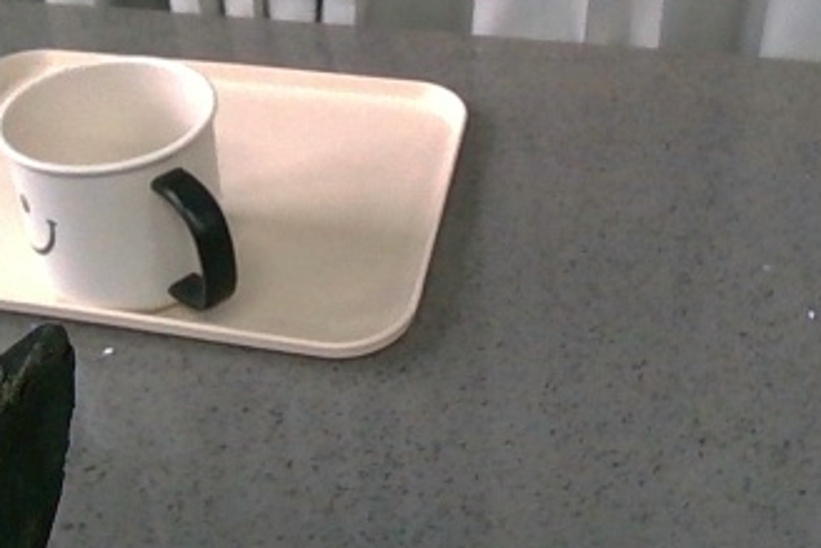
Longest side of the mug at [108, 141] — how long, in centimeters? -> Roughly 11.5 cm
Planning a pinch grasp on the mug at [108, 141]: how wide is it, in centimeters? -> Roughly 8.2 cm
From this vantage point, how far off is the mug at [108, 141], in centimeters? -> Roughly 48.3 cm
